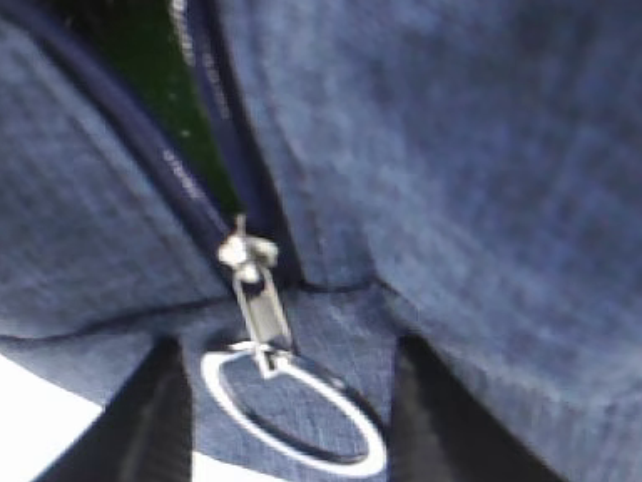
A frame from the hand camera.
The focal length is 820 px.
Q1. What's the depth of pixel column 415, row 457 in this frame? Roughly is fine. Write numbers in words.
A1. Four inches.

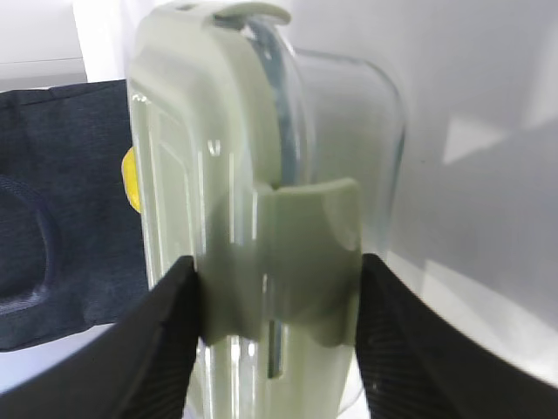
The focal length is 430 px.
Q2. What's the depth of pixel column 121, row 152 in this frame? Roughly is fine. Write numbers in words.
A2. Fifteen inches.

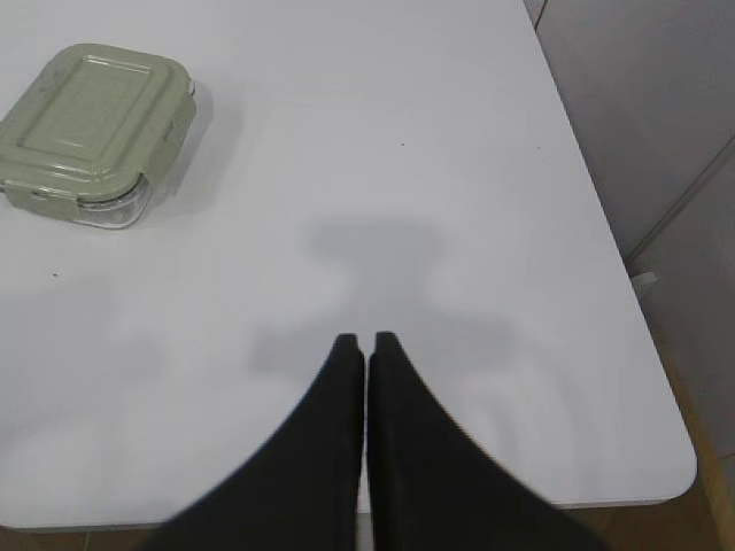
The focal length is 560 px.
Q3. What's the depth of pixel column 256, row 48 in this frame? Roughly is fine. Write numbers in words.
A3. Twenty-one inches.

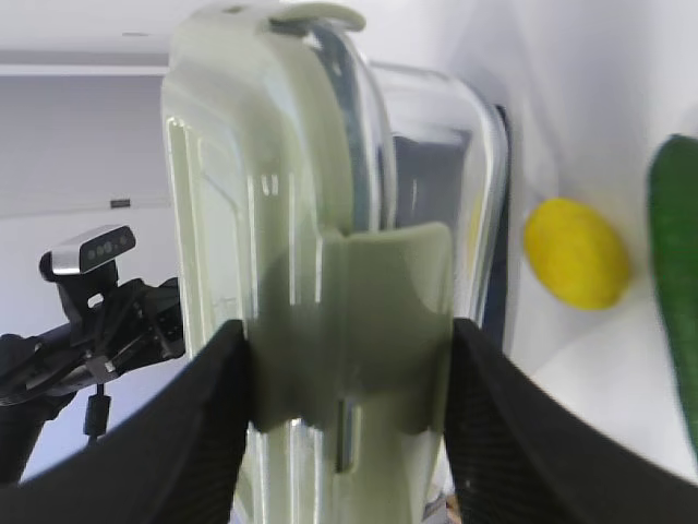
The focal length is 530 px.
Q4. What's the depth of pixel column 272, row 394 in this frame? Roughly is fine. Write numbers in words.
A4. Four inches.

